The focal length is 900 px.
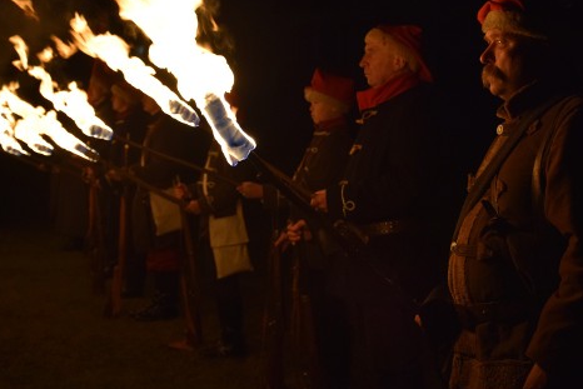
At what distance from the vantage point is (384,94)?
4.53m

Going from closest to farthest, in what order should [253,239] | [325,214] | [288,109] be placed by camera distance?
[325,214]
[253,239]
[288,109]

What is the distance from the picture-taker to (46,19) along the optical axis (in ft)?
39.3

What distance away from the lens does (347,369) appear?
5.70m

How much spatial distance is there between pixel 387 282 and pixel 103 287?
18.7ft

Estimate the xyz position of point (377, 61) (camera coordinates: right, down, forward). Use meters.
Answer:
(0.44, -0.67, 4.59)

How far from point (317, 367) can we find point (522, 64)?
223cm

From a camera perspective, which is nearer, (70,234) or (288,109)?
(70,234)

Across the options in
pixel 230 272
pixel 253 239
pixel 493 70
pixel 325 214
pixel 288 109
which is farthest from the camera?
pixel 288 109

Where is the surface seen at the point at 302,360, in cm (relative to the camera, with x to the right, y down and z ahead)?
(6, 88, 479)

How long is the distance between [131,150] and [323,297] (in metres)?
3.30

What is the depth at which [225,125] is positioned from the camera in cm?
350

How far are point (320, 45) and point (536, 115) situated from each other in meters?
24.2

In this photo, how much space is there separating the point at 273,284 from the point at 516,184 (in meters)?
2.85

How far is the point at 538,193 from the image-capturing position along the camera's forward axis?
9.01 feet

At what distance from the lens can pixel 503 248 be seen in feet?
9.28

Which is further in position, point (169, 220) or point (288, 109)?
point (288, 109)

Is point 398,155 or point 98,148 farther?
point 98,148

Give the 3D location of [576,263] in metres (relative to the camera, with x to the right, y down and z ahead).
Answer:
(0.81, 0.20, 2.58)

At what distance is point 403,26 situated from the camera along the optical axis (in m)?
4.60

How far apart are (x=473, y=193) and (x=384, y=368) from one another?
1.58 m

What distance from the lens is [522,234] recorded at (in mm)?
2792

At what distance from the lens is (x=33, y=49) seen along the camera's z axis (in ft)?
49.7
